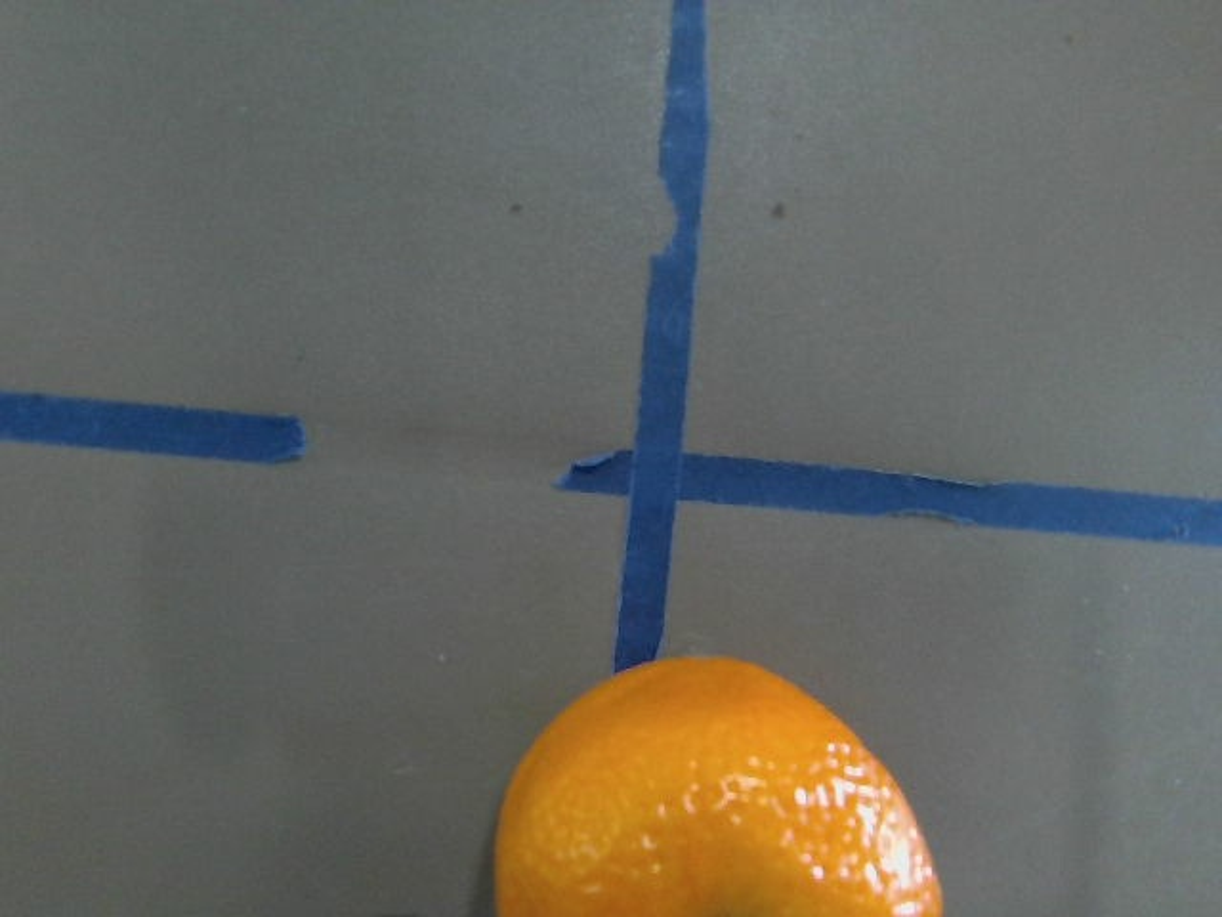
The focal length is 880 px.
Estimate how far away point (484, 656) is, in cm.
18.1
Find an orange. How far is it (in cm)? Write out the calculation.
Location: (694, 788)
Edges: (508, 787), (898, 787)
Span in the image = 898 - 508 = 390 px
Real span ~ 6.4 cm
Distance = focal length * real span / span in the image = 880 * 6.4 / 390 = 14.4 cm
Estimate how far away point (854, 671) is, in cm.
18.4
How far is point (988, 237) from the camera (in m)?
0.187
